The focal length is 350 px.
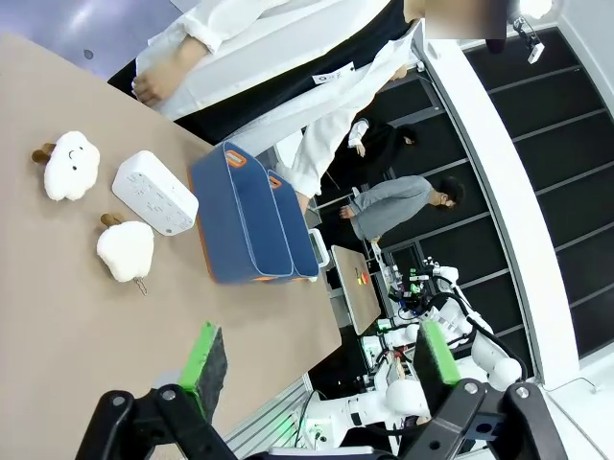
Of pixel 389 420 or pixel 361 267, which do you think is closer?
pixel 389 420

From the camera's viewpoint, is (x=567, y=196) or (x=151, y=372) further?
(x=567, y=196)

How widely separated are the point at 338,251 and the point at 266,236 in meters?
1.542

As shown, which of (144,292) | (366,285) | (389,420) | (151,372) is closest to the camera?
(151,372)

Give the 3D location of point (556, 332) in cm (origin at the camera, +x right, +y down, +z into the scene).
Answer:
(305.9, 118.5, 336.0)

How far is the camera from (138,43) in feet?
6.564

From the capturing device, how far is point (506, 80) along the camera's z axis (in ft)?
12.498

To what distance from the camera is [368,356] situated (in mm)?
2088

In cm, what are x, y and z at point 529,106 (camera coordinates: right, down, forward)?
(290.4, -167.9, 367.6)

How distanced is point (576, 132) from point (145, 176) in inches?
193.42

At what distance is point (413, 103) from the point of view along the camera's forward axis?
14.583 feet

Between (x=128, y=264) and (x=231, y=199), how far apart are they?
252 mm

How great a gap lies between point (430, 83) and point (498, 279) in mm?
2787

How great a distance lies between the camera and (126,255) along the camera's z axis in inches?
15.11

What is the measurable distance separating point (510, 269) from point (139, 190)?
4.346 m

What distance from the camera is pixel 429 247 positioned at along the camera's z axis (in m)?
4.235

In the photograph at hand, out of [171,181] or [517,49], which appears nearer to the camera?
[171,181]

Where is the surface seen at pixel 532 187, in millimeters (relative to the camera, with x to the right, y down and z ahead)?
(2781, -589, 3625)

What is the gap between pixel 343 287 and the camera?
211.5cm

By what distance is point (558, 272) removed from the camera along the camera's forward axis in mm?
3429

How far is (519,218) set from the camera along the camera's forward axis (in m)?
3.675

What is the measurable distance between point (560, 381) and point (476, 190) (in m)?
2.725

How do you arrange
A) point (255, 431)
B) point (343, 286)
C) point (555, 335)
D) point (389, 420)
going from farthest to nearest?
point (555, 335) → point (343, 286) → point (389, 420) → point (255, 431)
